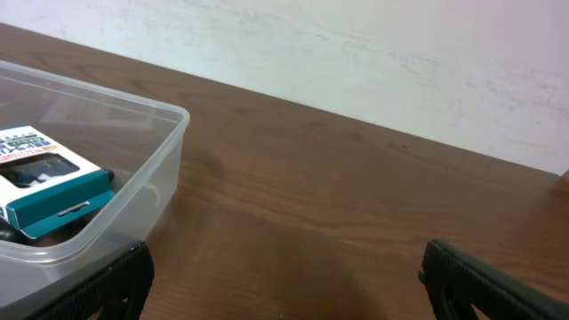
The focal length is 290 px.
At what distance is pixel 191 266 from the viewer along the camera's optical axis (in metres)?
0.26

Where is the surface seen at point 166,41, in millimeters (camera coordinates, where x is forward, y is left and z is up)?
(584, 234, 239)

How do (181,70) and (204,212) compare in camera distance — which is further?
(181,70)

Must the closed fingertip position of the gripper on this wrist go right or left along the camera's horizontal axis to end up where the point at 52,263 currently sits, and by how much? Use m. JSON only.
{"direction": "left", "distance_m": 0.124}

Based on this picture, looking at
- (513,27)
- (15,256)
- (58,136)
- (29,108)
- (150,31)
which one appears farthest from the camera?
(150,31)

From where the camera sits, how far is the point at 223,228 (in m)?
0.31

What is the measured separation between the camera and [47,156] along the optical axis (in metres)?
0.27

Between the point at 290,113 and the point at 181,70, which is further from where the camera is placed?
the point at 181,70

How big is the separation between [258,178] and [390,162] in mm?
246

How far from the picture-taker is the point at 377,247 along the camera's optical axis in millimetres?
331

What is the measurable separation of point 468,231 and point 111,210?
423 mm

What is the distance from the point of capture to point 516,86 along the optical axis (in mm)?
522

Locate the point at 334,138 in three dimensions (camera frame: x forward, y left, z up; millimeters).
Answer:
(522, -95, 37)

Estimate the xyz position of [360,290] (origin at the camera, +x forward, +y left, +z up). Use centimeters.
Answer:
(28.1, -7.7, -12.9)

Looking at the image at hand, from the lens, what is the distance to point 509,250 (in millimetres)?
378

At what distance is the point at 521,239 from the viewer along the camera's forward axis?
401 mm

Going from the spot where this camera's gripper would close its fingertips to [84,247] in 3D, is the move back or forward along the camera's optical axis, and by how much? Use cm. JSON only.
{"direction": "forward", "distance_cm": 6.7}

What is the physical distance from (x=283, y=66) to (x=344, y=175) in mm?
267

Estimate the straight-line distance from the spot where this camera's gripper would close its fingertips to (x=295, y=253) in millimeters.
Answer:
215

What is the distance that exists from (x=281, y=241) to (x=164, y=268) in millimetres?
117

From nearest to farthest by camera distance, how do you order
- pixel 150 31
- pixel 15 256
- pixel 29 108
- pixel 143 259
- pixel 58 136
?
pixel 143 259 < pixel 15 256 < pixel 29 108 < pixel 58 136 < pixel 150 31

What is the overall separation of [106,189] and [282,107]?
0.37 meters

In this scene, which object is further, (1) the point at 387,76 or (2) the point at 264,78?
(2) the point at 264,78

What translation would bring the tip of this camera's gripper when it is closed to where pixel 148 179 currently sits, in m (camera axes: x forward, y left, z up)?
(0.122, 0.101, 0.020)

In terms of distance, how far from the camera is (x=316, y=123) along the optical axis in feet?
1.82

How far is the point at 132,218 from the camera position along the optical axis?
217mm

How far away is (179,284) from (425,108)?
53.7 centimetres
